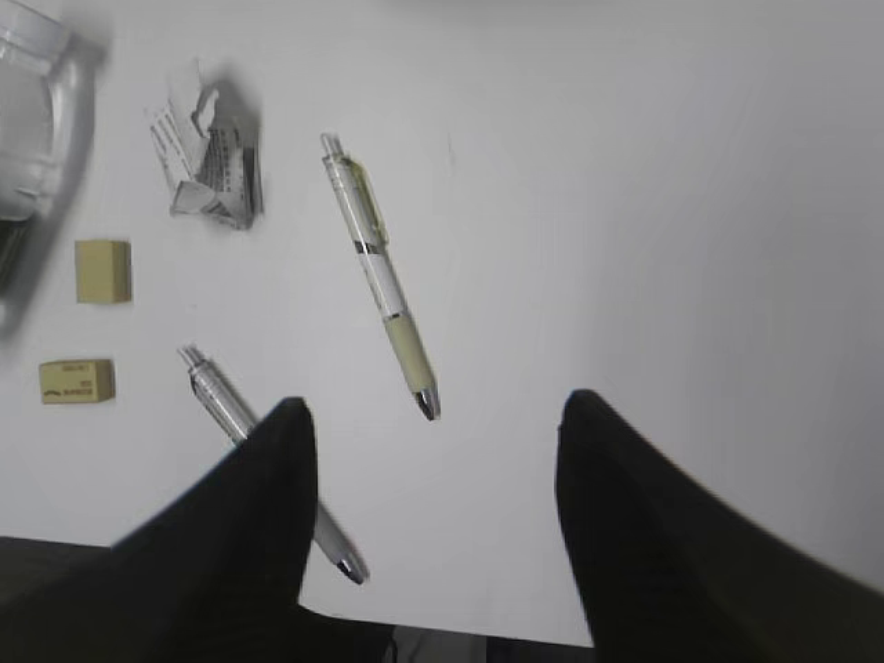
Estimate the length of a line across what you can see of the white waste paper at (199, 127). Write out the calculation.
True size ≈ 7.4 cm
Edge pixels: (184, 66), (224, 222)
Apparent size = √((224 - 184)² + (222 - 66)²) = 161 px
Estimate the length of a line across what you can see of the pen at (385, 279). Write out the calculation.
True size ≈ 14.5 cm
Edge pixels: (331, 134), (437, 417)
Apparent size = √((437 - 331)² + (417 - 134)²) = 302 px
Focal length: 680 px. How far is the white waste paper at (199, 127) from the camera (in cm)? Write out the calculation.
Distance from the camera = focal length · true size / apparent size = 680 · 7.4 / 161 = 31.3 cm
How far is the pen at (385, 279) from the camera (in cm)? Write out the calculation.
Distance from the camera = focal length · true size / apparent size = 680 · 14.5 / 302 = 32.6 cm
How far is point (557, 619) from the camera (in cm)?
33.2
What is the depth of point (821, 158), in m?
0.295
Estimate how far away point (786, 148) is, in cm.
29.6
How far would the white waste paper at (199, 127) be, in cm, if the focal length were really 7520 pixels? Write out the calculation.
Distance from the camera = focal length · true size / apparent size = 7520 · 7.4 / 161 = 345.6 cm
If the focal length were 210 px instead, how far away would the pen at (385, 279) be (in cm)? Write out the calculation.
Distance from the camera = focal length · true size / apparent size = 210 · 14.5 / 302 = 10.1 cm
